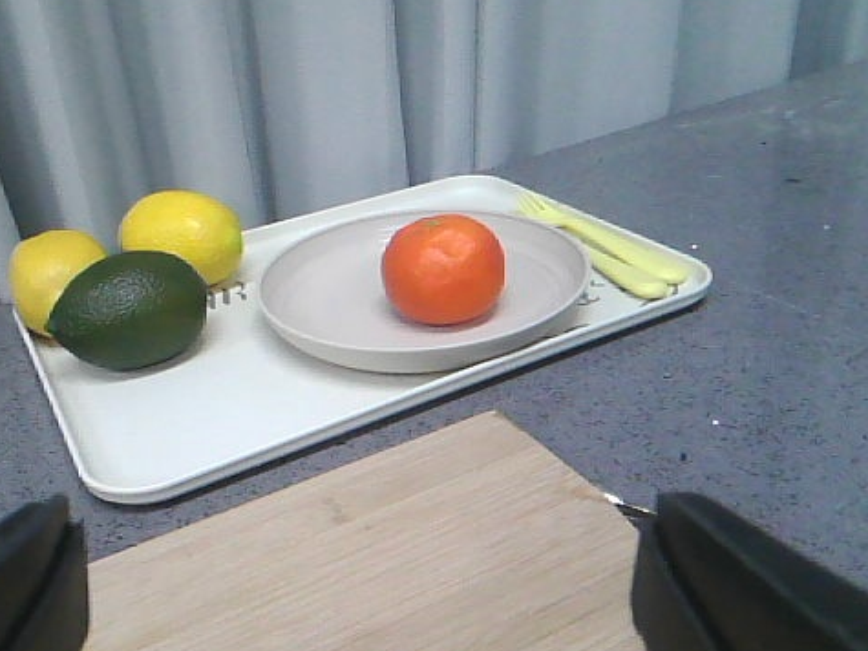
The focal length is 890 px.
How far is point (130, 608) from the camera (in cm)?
33.0
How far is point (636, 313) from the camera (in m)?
0.500
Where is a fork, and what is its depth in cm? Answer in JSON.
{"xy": [635, 266], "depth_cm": 55.7}
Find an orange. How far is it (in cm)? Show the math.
Position in the image: (443, 266)
Edge pixels: (381, 269), (503, 269)
Apparent span = 503 - 381 = 122 px
Physical span: about 6.9 cm
Depth = focal length * physical span / apparent span = 890 * 6.9 / 122 = 50.3 cm
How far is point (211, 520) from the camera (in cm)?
37.0
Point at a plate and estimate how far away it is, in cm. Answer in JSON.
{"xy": [322, 293], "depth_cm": 58.4}
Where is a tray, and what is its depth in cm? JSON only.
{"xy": [159, 432], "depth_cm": 45.3}
